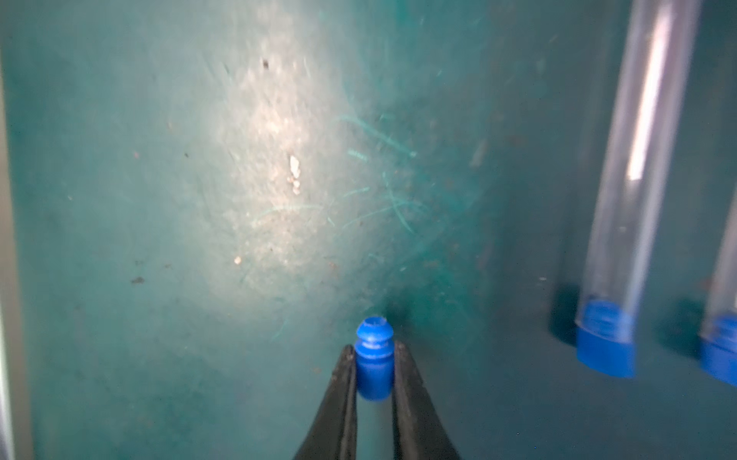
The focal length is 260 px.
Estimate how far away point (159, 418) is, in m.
0.117
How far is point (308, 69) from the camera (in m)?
0.100
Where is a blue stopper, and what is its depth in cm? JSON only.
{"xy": [374, 345], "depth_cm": 8.6}
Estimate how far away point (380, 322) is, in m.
0.091
